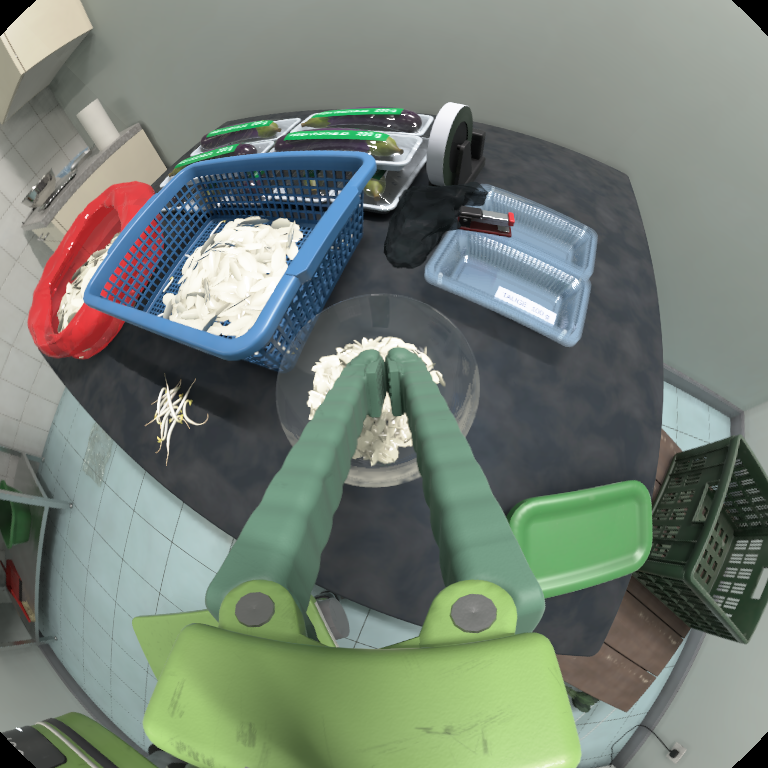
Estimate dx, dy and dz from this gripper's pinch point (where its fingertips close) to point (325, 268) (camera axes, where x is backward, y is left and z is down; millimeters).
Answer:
(-77, 63, -116)

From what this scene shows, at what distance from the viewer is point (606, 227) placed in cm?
38.1

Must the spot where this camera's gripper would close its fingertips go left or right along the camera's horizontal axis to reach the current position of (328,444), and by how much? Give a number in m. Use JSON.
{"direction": "left", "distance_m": 0.024}

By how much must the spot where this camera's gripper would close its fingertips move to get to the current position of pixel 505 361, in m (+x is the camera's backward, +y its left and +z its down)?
(-0.080, -0.128, -0.018)

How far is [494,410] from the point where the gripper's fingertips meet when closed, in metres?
0.130

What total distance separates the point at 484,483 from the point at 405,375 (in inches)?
4.31

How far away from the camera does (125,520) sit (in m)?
0.986

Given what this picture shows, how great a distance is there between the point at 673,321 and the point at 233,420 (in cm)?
129.5

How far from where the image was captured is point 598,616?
0.207 meters

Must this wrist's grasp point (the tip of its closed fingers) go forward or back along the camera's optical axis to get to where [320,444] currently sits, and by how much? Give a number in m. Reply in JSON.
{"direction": "back", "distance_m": 0.111}

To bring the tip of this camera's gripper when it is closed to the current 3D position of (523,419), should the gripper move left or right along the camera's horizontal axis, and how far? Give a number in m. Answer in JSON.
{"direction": "right", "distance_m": 0.139}

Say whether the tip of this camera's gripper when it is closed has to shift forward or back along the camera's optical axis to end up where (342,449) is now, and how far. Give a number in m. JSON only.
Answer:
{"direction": "back", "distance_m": 0.099}

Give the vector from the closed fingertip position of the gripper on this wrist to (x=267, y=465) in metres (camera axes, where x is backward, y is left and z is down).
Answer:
(-0.062, 0.120, 0.088)

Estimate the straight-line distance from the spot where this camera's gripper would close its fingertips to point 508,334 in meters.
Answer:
0.171

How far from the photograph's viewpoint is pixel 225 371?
13.27 inches

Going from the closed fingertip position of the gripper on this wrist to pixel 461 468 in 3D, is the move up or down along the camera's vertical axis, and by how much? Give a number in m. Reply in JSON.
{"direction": "down", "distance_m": 0.034}

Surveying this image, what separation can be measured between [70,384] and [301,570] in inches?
24.39

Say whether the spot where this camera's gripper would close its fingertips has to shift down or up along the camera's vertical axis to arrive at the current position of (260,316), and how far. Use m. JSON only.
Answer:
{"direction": "up", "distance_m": 0.045}

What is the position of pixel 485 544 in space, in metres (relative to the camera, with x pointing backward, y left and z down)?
(-0.068, -0.025, 0.040)

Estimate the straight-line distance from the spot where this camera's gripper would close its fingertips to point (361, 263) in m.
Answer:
0.206
